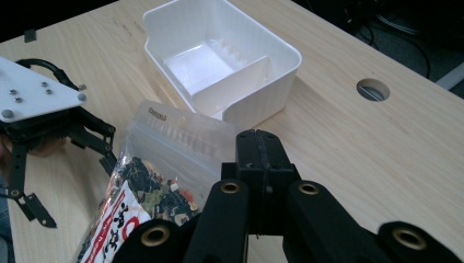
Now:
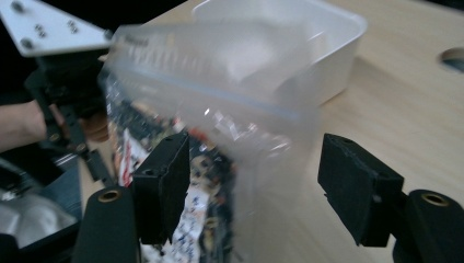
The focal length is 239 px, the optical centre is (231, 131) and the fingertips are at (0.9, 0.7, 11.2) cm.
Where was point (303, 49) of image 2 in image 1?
[250, 69]
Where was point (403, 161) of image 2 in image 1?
[325, 175]
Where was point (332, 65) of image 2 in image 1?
[273, 90]
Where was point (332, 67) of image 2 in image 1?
[273, 91]
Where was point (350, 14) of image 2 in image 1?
[290, 46]
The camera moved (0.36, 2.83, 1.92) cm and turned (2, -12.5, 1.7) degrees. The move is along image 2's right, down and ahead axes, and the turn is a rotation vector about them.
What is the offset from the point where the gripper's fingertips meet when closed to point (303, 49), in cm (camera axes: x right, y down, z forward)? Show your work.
Same point in image 1: (250, 69)
Lens distortion: small
Corrected for the turn = (250, 69) rotated by (-2, 12.5, -1.7) degrees = (302, 74)
Shift in y = 74 - 49 = 25 px
Pixels from centre = 74 - 131 = -57 px
Depth = (focal length * move down - pixels from centre * move ahead) / shift = (239 * 2.83 - (-57) * 1.92) / 25 = (676.37 - (-109.44)) / 25 = 785.81 / 25 = 31.4 cm
Right of the camera = (x - centre x) * depth / focal length = (303 - 231) * 31.4 / 239 = 9.5 cm
Down from the camera = (y - centre y) * depth / focal length = (49 - 131) * 31.4 / 239 = -10.8 cm
From the fingertips = (right, down, depth) - fingertips = (9.5, -10.8, 31.4) - (0.9, 0.7, 11.2) = (8.6, -11.5, 20.2) cm
Between the fingers? no
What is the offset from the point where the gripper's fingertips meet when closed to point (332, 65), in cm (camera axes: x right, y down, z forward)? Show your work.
Same point in image 1: (273, 90)
Lens distortion: small
Corrected for the turn = (273, 90) rotated by (-2, 12.5, -1.7) degrees = (328, 94)
Shift in y = 94 - 65 = 29 px
Pixels from centre = 94 - 131 = -37 px
Depth = (focal length * move down - pixels from centre * move ahead) / shift = (239 * 2.83 - (-37) * 1.92) / 29 = (676.37 - (-71.04)) / 29 = 747.41 / 29 = 25.8 cm
Right of the camera = (x - centre x) * depth / focal length = (332 - 231) * 25.8 / 239 = 10.9 cm
Down from the camera = (y - centre y) * depth / focal length = (65 - 131) * 25.8 / 239 = -7.1 cm
From the fingertips = (right, down, depth) - fingertips = (10.9, -7.1, 25.8) - (0.9, 0.7, 11.2) = (10.0, -7.8, 14.6) cm
Between the fingers? no
